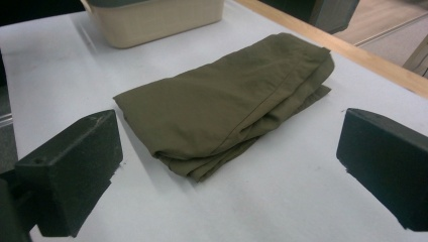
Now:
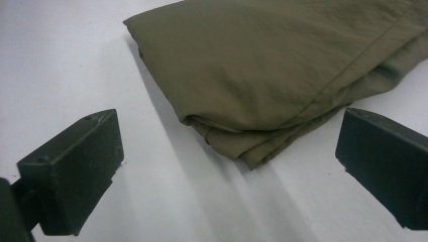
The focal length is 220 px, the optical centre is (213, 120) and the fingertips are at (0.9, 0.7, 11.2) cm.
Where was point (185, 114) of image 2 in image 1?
[154, 151]
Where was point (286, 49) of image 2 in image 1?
[214, 109]
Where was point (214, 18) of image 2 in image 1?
[172, 93]
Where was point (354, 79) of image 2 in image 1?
[250, 123]
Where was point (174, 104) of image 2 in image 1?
[148, 147]
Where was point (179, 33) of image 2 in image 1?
[150, 104]
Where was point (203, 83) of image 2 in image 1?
[164, 132]
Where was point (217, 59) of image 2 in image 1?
[173, 118]
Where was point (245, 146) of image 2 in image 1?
[192, 167]
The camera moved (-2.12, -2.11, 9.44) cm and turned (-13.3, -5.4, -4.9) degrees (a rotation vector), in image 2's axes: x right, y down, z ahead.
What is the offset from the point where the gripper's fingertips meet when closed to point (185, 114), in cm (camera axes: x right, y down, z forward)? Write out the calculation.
Match in image 1: (154, 151)
Lens distortion: small
Without the rotation = (154, 151) rotated by (13.3, 5.4, 4.9) degrees = (176, 95)
Shift in y = 95 - 114 = -19 px
Pixels from centre = 95 - 120 = -25 px
Depth = (focal length * move down - pixels from centre * move ahead) / shift = (220 * (-2.11) - (-25) * 9.44) / (-19) = (-464.2 - (-236)) / (-19) = -228.2 / (-19) = 12.0 cm
Right of the camera = (x - centre x) * depth / focal length = (185 - 213) * 12.0 / 220 = -1.5 cm
Down from the camera = (y - centre y) * depth / focal length = (114 - 120) * 12.0 / 220 = -0.3 cm
From the fingertips = (right, down, depth) - fingertips = (-1.5, -0.3, 12.0) - (0.9, 0.7, 11.2) = (-2.4, -1.0, 0.8) cm
Between the fingers? maybe
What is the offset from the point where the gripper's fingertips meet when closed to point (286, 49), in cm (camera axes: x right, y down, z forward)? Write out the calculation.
Match in image 1: (214, 109)
Lens distortion: small
Without the rotation = (214, 109) rotated by (13.3, 5.4, 4.9) degrees = (239, 57)
Shift in x = 239 - 286 = -47 px
Pixels from centre = 239 - 213 = 26 px
Depth = (focal length * move right - pixels from centre * move ahead) / shift = (220 * (-2.12) - 26 * 9.44) / (-47) = (-466.4 - 245.44) / (-47) = -711.84 / (-47) = 15.1 cm
Right of the camera = (x - centre x) * depth / focal length = (286 - 213) * 15.1 / 220 = 5.0 cm
Down from the camera = (y - centre y) * depth / focal length = (49 - 120) * 15.1 / 220 = -4.9 cm
From the fingertips = (right, down, depth) - fingertips = (5.0, -4.9, 15.1) - (0.9, 0.7, 11.2) = (4.1, -5.6, 3.9) cm
Between the fingers? no
